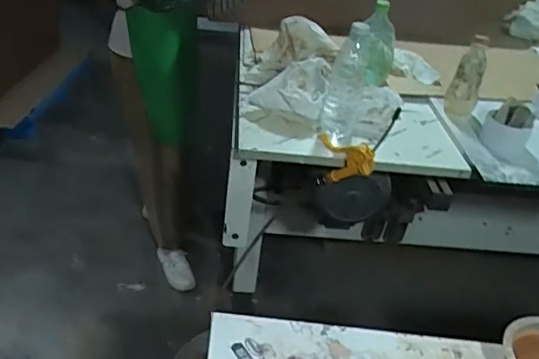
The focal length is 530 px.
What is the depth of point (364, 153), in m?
0.93
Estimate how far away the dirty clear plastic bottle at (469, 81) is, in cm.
111.8
